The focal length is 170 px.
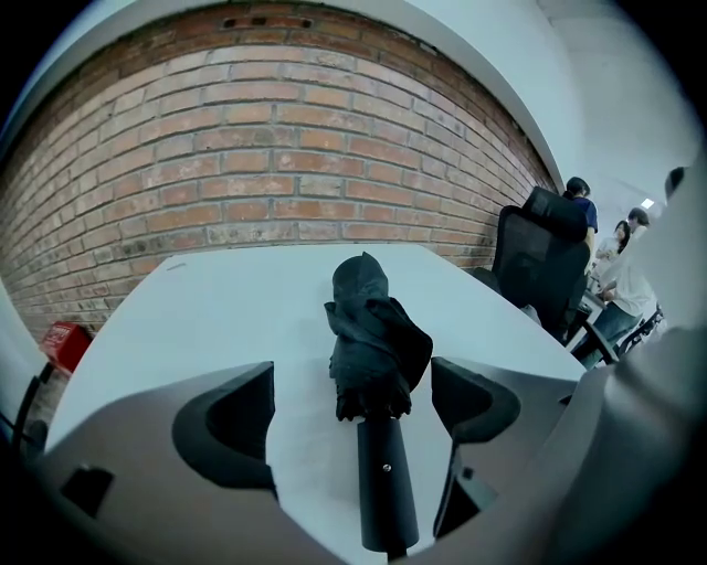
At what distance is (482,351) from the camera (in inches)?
7.53

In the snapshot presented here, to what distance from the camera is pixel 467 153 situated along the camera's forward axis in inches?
17.99

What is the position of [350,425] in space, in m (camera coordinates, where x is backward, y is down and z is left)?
(-0.118, 0.126, 0.004)

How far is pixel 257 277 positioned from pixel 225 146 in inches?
12.28

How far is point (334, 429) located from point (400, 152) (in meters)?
0.586

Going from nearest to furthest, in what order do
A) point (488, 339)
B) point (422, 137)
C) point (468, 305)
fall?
point (488, 339) < point (468, 305) < point (422, 137)

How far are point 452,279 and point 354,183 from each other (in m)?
0.348

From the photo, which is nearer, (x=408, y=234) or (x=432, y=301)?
(x=432, y=301)

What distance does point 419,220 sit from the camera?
1.750ft

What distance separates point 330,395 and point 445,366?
118 mm

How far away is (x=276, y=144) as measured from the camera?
0.293 m

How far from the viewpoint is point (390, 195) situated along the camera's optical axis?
0.456 metres

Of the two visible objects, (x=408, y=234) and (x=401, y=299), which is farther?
(x=408, y=234)

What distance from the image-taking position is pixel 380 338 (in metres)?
0.107

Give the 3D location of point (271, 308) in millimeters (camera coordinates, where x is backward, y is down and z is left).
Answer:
(-227, 41, 123)

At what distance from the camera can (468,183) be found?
1.722ft

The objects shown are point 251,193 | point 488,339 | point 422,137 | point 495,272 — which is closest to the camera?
point 488,339

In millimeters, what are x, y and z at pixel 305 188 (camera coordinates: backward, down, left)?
(-370, -228, 122)

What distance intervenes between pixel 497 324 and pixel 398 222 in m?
0.399

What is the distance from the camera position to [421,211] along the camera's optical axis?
0.519 metres

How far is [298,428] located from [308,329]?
0.115 metres

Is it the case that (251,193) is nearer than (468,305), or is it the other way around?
(468,305)

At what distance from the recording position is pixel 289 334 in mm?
193
